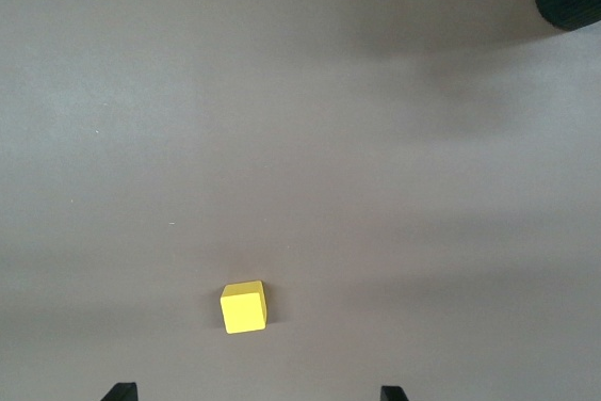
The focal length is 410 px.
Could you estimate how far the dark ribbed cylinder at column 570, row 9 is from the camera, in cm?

It's roughly 42.4 cm from the lens.

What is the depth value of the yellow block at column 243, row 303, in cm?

49.6 cm.

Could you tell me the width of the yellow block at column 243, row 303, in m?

I'd say 0.053 m.

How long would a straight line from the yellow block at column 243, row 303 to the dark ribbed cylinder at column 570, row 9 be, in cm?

Approximately 47.4 cm.

